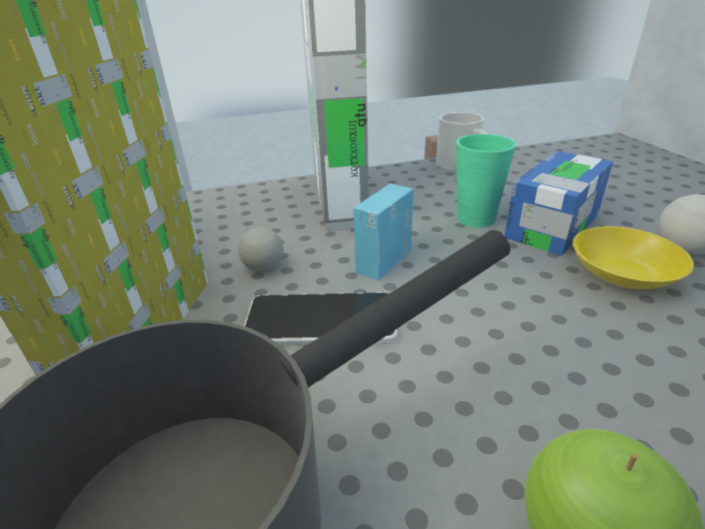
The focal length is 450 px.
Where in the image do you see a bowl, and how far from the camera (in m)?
(632, 257), 0.498 m

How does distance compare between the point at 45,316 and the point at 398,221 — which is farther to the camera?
the point at 398,221

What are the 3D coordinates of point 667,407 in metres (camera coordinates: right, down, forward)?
(0.235, 0.107, 0.335)

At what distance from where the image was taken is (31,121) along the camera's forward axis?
257mm

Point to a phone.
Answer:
(307, 315)

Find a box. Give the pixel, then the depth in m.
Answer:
[382,230], 0.460 m

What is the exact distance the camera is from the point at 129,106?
0.35 m

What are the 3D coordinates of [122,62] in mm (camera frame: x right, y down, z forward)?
(-172, -151, 335)

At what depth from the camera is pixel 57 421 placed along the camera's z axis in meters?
0.27

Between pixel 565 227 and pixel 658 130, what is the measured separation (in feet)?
1.56

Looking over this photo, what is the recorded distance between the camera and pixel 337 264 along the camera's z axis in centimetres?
51.6

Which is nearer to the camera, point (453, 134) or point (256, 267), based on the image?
point (256, 267)

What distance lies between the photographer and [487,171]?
0.53 meters

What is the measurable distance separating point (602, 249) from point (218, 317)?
1.395 feet

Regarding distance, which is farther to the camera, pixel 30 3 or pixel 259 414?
pixel 259 414

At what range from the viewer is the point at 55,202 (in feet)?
0.91

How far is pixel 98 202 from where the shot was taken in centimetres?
31.5

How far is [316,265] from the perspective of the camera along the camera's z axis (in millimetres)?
516

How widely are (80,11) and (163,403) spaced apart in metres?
0.27

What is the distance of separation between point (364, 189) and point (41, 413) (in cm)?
40.1

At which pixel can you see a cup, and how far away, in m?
(481, 176), 0.534 m
